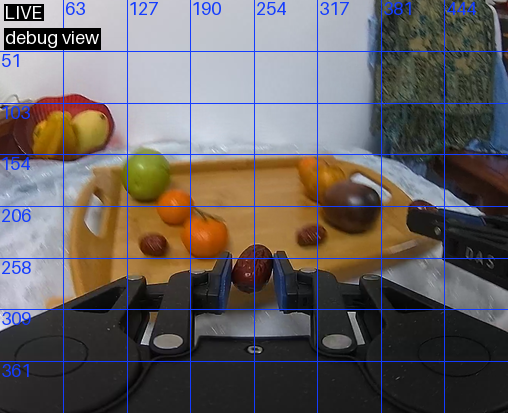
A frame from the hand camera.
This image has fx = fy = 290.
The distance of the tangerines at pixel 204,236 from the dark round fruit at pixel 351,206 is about 14.7 centimeters.
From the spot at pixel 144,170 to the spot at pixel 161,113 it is 41.5 centimeters.
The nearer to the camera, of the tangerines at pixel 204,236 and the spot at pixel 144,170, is the tangerines at pixel 204,236.
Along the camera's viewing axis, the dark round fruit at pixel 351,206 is 27.7 centimeters out.
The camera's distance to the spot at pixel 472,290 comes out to 22.6 centimeters.
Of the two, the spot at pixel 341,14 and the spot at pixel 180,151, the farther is the spot at pixel 341,14.
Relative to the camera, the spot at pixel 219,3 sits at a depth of 55.9 centimeters.
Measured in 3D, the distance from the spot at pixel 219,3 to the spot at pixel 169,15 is 12.3 centimeters.
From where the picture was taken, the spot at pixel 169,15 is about 54.4 centimeters away.
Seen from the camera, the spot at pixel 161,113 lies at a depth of 65.2 centimeters.
